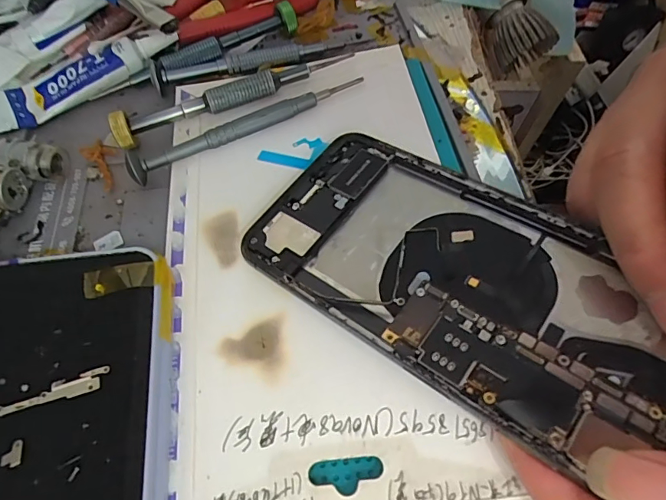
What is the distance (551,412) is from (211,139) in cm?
16.9

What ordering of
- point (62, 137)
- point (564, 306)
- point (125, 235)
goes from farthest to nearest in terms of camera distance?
point (62, 137), point (125, 235), point (564, 306)

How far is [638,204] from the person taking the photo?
14.2 centimetres

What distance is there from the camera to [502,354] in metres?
0.143

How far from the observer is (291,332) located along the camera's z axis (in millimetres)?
159

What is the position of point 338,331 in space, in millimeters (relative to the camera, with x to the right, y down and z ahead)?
(1, 28, 155)

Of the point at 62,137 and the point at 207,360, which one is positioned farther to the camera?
the point at 62,137

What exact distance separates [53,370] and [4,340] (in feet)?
0.076

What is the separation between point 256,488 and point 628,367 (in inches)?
4.57

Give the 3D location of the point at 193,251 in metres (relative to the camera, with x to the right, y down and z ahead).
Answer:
(-0.057, 0.000, 0.179)

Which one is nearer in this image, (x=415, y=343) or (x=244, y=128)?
(x=415, y=343)

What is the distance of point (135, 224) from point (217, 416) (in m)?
0.097

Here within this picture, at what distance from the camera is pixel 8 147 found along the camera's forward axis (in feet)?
0.646

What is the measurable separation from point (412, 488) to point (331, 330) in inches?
2.06

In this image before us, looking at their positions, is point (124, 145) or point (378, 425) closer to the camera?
point (378, 425)

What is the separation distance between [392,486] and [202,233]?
4.55 inches

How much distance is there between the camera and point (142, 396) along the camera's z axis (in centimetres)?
14.5

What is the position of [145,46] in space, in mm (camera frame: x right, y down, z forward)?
(-103, -112, 240)

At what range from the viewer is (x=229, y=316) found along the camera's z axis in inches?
6.50

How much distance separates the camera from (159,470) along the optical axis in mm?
137

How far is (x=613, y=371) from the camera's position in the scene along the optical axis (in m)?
0.142

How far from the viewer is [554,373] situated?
139mm

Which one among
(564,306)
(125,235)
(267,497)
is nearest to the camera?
(267,497)
